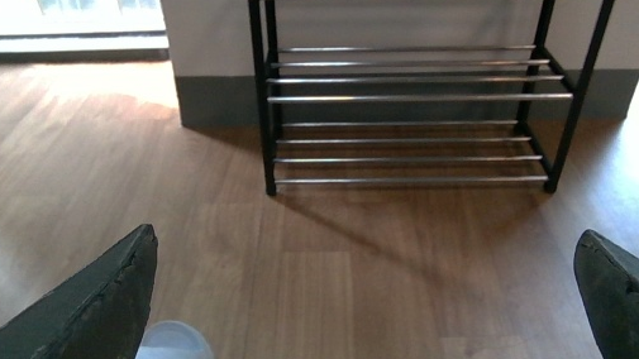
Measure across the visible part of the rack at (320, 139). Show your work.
Real span ~ 49.9 cm
Edge pixels: (249, 6), (605, 31)
Apparent span = sqrt((605 - 249)**2 + (31 - 6)**2) = 357 px
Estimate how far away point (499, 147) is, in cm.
100.7
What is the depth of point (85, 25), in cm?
144.3
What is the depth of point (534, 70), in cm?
101.7
